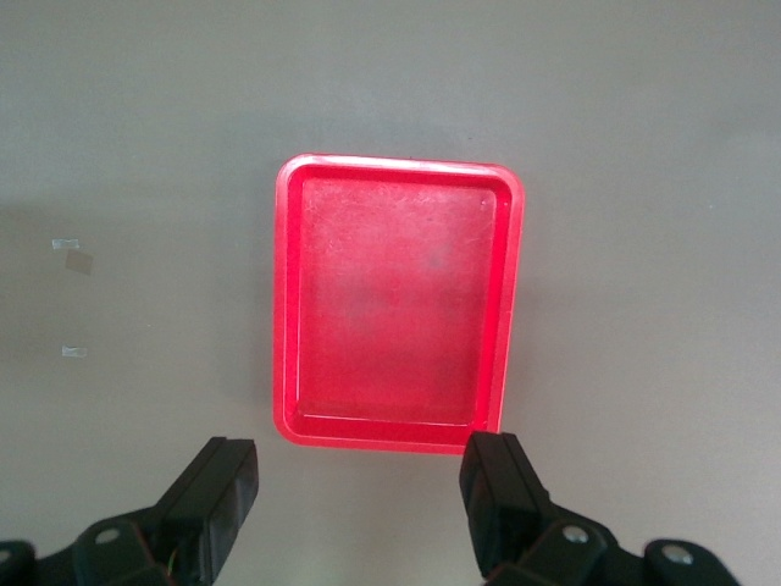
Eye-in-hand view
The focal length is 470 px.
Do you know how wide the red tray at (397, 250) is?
10.3 in
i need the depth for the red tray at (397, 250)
21.2 in
